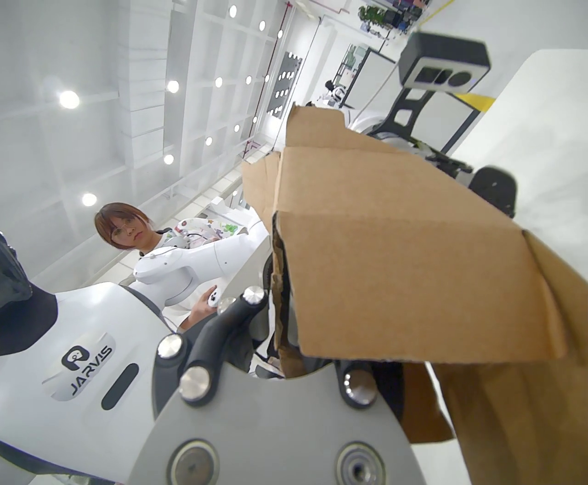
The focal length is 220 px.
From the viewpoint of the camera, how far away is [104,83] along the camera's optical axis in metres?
3.12

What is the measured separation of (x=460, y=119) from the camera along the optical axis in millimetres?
1083

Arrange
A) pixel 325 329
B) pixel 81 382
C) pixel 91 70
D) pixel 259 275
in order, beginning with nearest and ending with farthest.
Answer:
pixel 325 329
pixel 259 275
pixel 81 382
pixel 91 70

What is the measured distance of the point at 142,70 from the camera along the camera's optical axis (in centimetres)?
347.2

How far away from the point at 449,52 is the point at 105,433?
0.60 metres

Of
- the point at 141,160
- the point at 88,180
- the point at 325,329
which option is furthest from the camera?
the point at 141,160

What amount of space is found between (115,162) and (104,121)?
80.6cm

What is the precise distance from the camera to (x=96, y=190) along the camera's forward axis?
12.600ft

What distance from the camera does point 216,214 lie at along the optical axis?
5279mm

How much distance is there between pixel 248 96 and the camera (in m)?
5.80

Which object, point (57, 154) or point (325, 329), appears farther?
point (57, 154)

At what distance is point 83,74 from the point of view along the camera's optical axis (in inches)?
109.95

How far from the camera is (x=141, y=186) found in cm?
461.3

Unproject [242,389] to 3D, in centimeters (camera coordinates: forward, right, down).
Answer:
(5.4, -1.3, 4.3)

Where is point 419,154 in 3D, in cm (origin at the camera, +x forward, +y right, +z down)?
(21.8, 13.0, -7.3)

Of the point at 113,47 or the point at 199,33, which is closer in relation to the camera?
the point at 113,47

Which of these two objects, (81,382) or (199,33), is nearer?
(81,382)

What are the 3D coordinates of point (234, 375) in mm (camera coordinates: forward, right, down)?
(57, -16, 41)

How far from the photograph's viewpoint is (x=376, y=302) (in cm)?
5.8

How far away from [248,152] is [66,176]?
4469 millimetres

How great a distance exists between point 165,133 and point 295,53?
146.10 inches

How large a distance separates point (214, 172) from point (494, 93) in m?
6.08

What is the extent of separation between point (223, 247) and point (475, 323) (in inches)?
21.35
